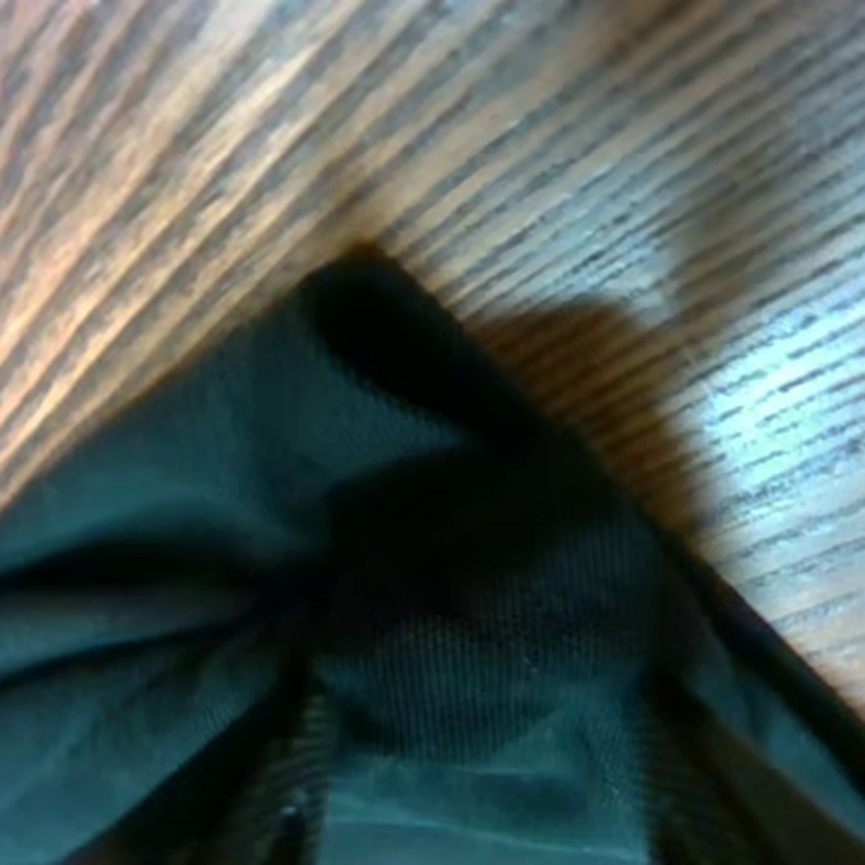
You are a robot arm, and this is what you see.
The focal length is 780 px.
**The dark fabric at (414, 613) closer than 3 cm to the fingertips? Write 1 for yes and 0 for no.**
1

